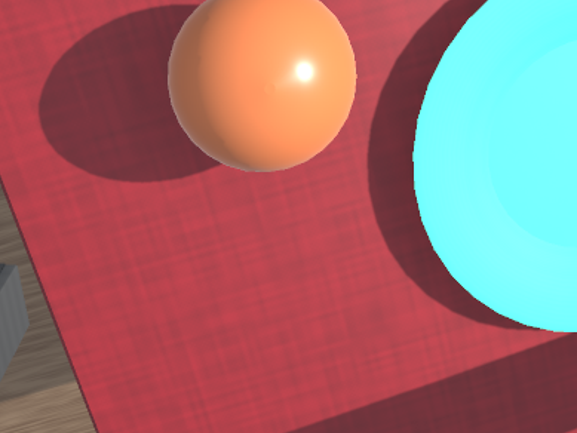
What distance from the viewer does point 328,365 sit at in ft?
1.08

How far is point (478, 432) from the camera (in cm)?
34.7

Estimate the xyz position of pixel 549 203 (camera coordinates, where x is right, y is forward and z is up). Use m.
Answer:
(0.112, 0.314, 0.006)

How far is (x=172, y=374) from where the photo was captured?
322 millimetres

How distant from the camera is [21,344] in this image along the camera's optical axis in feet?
3.70

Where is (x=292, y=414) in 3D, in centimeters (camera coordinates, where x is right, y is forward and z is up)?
(0.2, 33.4, -9.0)

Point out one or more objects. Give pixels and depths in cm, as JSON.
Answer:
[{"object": "ball", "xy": [261, 76], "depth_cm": 22.4}]

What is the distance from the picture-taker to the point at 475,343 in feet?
1.09

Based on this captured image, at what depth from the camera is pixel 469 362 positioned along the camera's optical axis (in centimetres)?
33.6

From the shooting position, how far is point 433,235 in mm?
300

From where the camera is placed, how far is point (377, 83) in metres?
0.30
